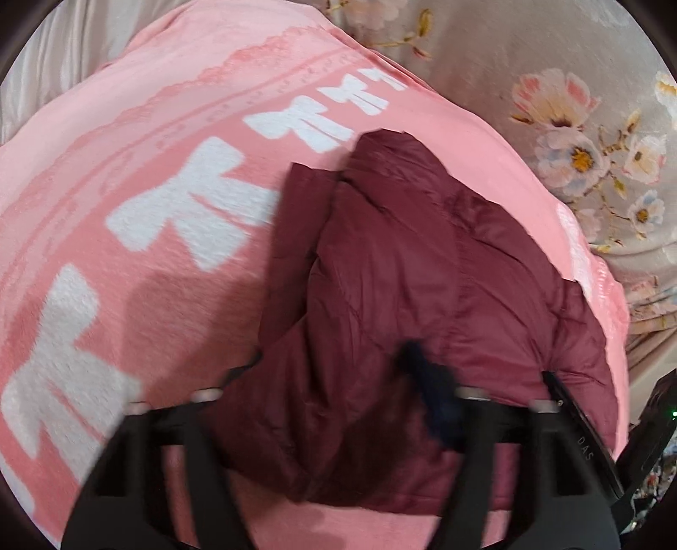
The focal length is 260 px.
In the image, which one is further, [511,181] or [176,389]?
[511,181]

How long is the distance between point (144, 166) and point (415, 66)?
54.3 cm

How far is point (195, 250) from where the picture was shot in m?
0.156

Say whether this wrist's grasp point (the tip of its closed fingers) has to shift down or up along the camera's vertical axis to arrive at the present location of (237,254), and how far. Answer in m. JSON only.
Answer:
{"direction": "up", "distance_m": 0.048}

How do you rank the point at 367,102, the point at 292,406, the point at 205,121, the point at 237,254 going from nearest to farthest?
1. the point at 292,406
2. the point at 237,254
3. the point at 205,121
4. the point at 367,102

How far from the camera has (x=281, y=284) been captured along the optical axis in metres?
0.146

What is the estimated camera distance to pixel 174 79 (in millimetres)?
217

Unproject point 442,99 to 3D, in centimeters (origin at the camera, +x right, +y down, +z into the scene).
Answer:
(22.6, -37.6, 43.7)

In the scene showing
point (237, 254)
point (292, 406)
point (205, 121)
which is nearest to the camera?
point (292, 406)

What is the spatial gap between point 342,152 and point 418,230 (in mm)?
162

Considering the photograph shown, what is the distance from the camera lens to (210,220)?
6.68 inches

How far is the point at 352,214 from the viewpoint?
0.140 metres

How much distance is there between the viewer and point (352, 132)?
0.286 meters

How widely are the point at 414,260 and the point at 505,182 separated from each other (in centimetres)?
39.1

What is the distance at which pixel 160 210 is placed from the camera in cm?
15.8

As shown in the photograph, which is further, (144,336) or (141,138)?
(141,138)

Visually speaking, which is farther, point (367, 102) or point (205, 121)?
point (367, 102)

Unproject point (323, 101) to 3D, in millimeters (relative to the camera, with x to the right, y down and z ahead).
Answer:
(-21, -235, 300)

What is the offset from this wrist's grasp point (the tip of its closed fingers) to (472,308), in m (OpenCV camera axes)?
(0.083, -0.014, 0.013)

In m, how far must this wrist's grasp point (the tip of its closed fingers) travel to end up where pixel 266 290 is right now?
0.062

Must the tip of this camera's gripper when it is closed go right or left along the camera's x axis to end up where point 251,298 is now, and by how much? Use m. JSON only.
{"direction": "left", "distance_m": 0.054}

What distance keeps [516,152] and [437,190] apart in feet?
1.694

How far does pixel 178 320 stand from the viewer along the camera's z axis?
0.440ft

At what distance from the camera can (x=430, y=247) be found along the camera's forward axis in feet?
0.466

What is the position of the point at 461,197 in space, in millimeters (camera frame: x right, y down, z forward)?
(103, -64, 194)

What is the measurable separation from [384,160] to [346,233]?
8.0 centimetres

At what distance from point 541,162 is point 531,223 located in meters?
0.259
